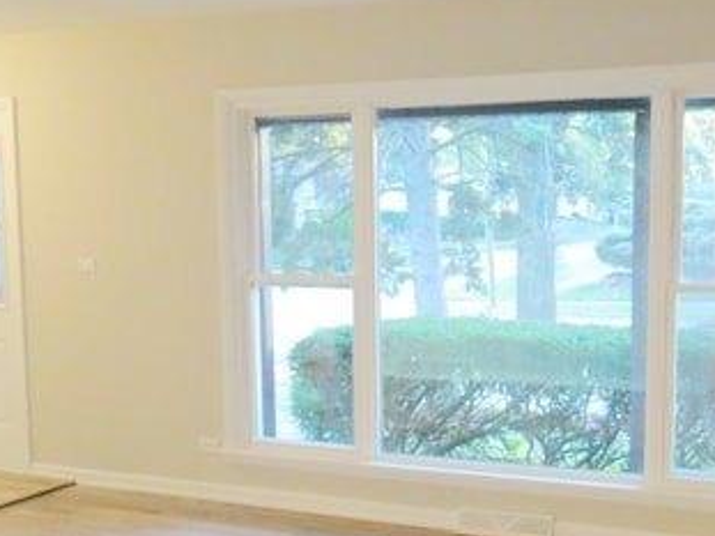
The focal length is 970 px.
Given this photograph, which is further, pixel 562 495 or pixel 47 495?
pixel 47 495

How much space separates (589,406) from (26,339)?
10.9 feet

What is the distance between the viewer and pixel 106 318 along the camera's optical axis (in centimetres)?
553

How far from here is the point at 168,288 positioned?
5.34 meters

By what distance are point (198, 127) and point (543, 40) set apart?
1873 millimetres

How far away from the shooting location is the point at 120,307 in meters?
5.50

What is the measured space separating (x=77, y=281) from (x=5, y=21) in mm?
1413

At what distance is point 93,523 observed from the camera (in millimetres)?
4866

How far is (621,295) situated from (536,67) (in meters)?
1.10

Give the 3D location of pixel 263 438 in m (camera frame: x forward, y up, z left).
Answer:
(5.20, -0.92, 0.50)

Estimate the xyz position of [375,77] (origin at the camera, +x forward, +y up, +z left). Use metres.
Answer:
(4.76, 0.91, -0.10)

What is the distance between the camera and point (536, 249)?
4573 mm

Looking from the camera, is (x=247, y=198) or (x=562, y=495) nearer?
(x=562, y=495)

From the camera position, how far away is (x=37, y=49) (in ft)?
18.5

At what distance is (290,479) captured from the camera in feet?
16.6

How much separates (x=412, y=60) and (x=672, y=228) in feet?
4.76

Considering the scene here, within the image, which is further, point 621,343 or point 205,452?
point 205,452

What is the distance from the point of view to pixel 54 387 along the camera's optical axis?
573 centimetres

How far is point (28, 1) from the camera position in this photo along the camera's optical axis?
15.9ft

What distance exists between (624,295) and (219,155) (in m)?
2.19

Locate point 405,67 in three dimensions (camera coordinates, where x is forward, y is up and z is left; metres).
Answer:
(4.68, 0.94, -0.24)
